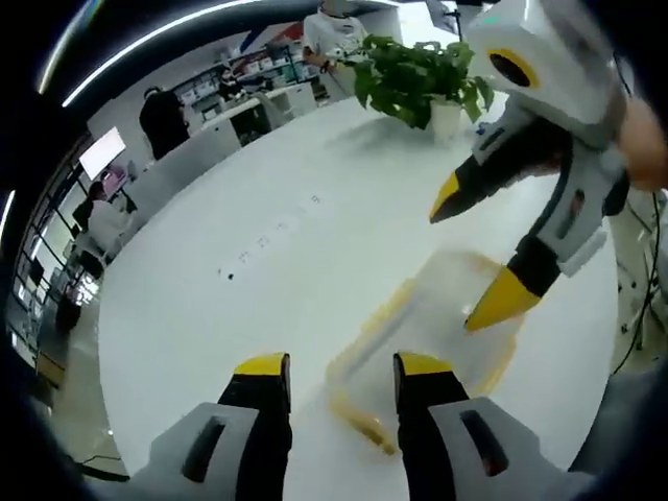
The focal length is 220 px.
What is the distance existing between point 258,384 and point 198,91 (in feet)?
16.705

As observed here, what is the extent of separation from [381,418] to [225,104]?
14.577ft

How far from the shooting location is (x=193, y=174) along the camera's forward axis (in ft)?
2.266

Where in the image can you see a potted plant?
(418,78)

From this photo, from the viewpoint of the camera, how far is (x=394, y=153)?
1.543 ft

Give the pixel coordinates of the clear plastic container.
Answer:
(438, 324)

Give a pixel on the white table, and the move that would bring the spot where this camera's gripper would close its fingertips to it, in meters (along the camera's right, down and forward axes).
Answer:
(240, 271), offset (-0.158, -0.015, 0.206)

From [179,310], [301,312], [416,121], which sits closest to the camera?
[301,312]

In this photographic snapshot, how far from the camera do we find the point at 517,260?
0.088 m

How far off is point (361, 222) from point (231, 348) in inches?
10.49

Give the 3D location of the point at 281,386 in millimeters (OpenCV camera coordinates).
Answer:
(-24, 56, 76)

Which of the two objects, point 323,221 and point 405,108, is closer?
point 323,221

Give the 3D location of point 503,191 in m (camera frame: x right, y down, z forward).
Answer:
(0.313, -0.113, 0.329)

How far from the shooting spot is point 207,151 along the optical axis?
0.698 m

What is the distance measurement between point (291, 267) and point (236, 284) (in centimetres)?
9.5

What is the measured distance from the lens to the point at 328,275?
0.294m

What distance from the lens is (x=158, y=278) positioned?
0.373 meters

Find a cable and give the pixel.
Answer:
(641, 316)

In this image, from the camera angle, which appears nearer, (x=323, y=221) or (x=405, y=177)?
(x=323, y=221)

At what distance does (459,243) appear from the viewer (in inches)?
11.05

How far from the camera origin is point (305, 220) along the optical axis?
37.4cm
